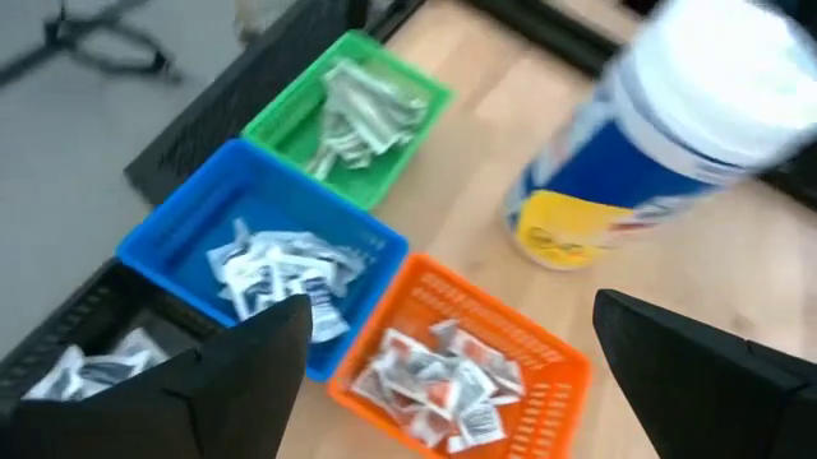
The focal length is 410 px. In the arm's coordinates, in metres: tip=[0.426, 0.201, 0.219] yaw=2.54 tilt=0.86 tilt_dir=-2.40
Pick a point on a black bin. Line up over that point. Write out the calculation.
Black bin: pixel (77, 364)
Spot straight below the gripper: (354, 397)
Offset right in the image ≈ -0.163 m
Offset up in the image ≈ 0.009 m
Image right, in the arm's axes = (cos(yaw), sin(yaw)) = (cos(2.54), sin(2.54)) = (-0.824, 0.566)
Image up, in the arm's axes = (-sin(yaw), cos(yaw)) = (-0.566, -0.824)
Move = offset right × image right + offset up × image up = -0.163 × (-0.824, 0.566) + 0.009 × (-0.566, -0.824) = (0.129, -0.100) m
Target = tip + move = (0.426, 0.201) + (0.129, -0.100) = (0.555, 0.101) m
Distance to move = √(0.129² + (-0.100)²) = 0.163 m
Already lined up (within 0.02 m)? 0.163 ≥ 0.02, so no
